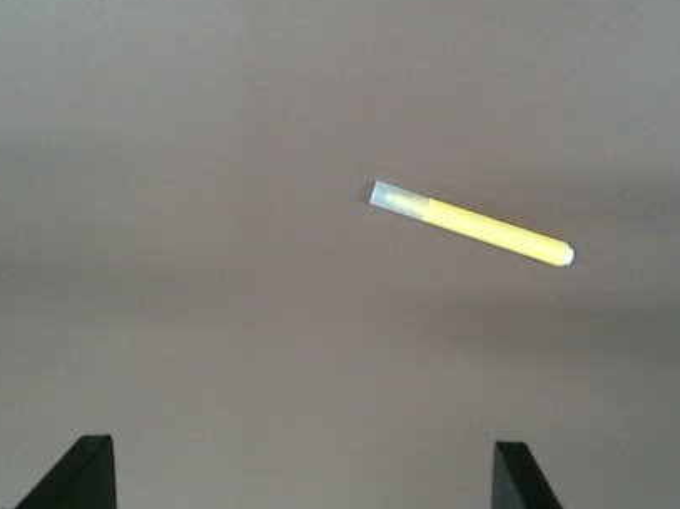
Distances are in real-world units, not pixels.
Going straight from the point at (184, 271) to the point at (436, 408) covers 7.6 inches.
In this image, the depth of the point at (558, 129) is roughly 15.1 inches.
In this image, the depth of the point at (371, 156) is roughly 15.7 inches.
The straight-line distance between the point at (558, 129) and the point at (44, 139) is 12.7 inches.
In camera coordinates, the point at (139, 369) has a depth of 18.0 inches.
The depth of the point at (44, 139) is 16.3 inches.
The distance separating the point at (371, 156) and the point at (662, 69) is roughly 7.0 inches.
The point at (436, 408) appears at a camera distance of 17.6 inches.
